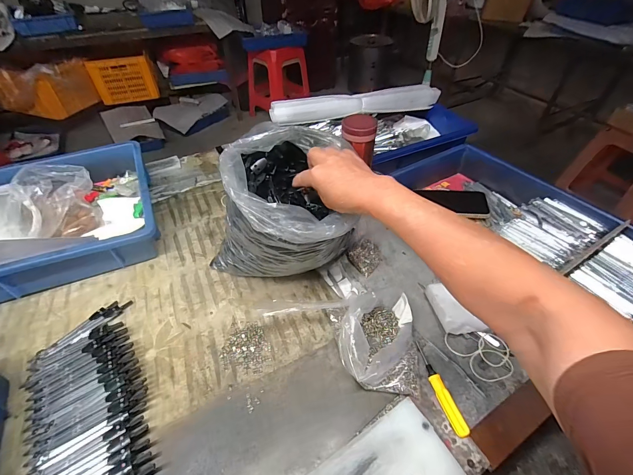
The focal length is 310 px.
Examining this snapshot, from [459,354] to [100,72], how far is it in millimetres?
2131

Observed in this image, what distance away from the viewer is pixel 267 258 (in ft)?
1.41

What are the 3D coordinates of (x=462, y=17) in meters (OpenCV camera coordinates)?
(0.846, -1.275, 1.787)

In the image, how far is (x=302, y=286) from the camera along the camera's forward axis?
0.51m

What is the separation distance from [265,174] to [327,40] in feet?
7.18

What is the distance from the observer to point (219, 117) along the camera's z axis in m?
2.09

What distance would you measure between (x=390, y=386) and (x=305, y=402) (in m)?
0.11

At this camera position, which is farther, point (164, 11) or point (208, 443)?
point (164, 11)

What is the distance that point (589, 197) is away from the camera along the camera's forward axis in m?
1.46

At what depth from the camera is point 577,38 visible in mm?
1415

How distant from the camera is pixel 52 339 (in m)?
0.44

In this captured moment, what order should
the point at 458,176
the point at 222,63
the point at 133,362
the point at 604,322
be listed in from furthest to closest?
the point at 222,63 → the point at 458,176 → the point at 133,362 → the point at 604,322

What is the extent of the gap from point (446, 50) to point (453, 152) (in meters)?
1.69

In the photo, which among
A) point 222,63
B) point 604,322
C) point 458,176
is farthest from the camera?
point 222,63

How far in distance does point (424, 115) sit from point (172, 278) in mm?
713

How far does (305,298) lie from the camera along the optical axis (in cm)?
49.3

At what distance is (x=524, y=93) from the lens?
1.94 meters

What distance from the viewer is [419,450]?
0.34m

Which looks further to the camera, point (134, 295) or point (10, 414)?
point (134, 295)

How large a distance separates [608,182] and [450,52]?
1.20 m

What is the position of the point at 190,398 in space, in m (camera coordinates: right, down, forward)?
(-0.159, 0.203, 0.389)

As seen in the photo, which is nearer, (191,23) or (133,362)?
(133,362)

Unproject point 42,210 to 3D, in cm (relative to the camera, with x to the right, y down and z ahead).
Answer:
(-47.0, -4.6, 53.0)
